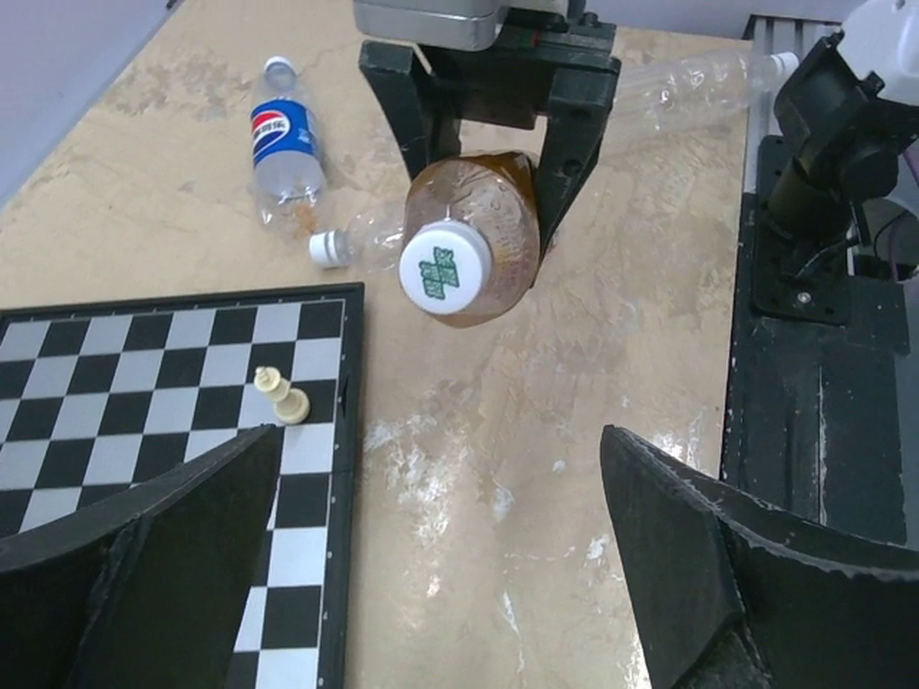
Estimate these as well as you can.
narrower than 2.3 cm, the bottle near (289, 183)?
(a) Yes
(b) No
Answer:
b
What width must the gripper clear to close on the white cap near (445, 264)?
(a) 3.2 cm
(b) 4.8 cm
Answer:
a
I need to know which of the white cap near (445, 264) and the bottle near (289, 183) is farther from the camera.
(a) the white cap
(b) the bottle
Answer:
b
